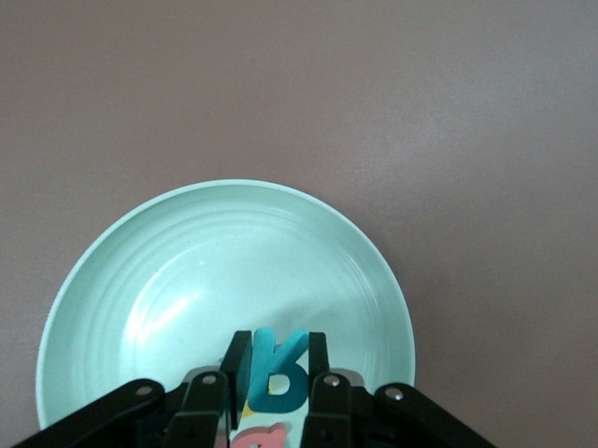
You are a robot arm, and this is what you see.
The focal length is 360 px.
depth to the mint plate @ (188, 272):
21.9 cm.
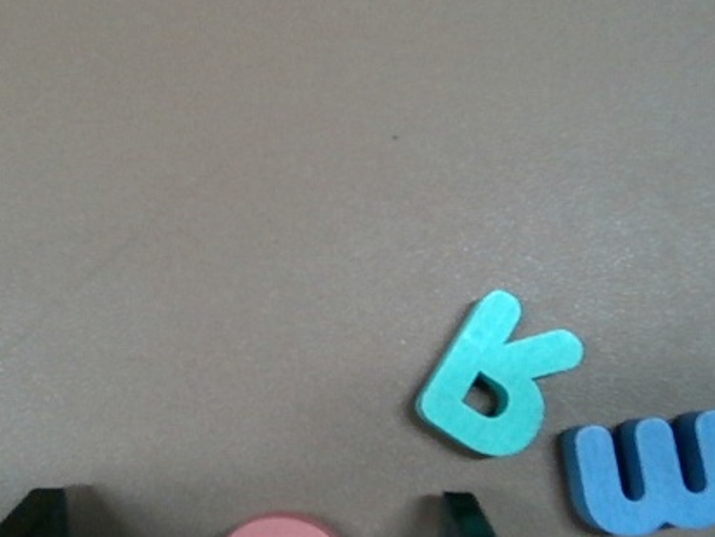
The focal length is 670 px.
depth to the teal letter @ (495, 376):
15.1 cm.
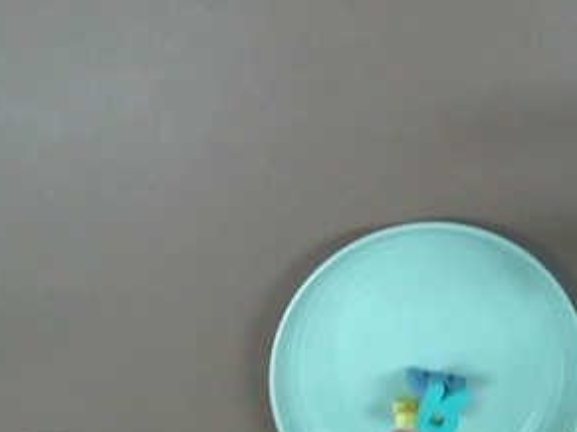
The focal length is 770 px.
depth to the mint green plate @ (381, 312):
49.6 cm.
